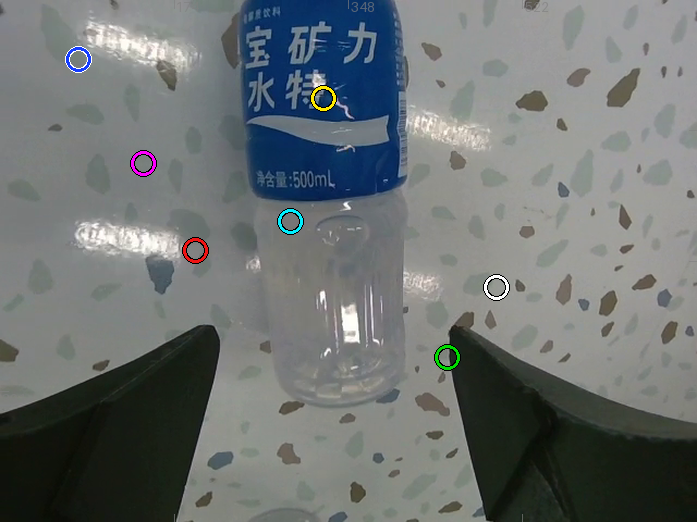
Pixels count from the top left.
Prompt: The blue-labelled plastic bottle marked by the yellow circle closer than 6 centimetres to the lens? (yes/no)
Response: No.

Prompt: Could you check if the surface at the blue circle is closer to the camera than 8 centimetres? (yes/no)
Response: No.

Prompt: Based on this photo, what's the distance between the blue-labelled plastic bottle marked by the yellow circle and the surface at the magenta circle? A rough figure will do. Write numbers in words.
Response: Ten centimetres.

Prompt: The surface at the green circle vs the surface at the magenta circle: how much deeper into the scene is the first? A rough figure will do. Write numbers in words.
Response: Eight centimetres.

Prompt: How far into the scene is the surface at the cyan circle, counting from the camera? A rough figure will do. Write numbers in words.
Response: Sixteen centimetres.

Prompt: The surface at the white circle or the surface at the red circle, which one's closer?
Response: The surface at the red circle.

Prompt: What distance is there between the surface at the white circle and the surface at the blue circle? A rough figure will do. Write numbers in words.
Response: Twenty-four centimetres.

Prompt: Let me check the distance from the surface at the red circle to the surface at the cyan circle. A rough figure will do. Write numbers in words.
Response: Seven centimetres.

